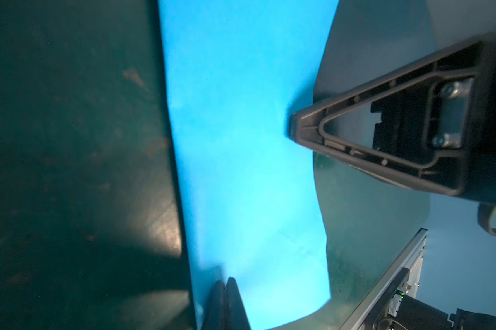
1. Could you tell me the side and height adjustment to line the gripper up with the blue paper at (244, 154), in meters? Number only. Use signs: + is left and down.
(-0.011, -0.053)
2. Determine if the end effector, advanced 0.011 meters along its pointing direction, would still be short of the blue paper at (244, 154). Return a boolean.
True
